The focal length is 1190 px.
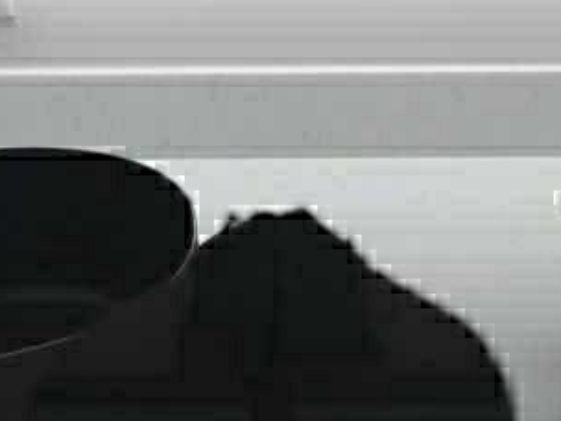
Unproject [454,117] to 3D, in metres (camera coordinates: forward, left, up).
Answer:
(1.134, -0.167, 0.089)

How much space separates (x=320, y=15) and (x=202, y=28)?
11.1cm

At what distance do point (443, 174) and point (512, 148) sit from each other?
7.2 centimetres

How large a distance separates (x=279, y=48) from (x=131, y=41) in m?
0.139

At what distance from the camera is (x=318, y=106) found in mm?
1141

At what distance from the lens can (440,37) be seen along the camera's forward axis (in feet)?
3.626

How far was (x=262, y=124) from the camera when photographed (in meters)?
1.153

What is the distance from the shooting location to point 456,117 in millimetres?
1134

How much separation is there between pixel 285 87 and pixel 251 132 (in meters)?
0.057

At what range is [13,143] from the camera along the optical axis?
45.88 inches

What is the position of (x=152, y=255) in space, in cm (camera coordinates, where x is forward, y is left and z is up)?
(85.8, 9.2, -3.2)

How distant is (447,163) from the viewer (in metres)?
1.157

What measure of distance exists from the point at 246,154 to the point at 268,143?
25 mm

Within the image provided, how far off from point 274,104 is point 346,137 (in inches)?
3.03

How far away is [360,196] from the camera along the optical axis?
1097 mm

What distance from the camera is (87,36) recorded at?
111.8 centimetres

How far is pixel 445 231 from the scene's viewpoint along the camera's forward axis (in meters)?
1.039

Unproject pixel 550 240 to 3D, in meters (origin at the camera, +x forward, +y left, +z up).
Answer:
(1.025, -0.234, -0.027)
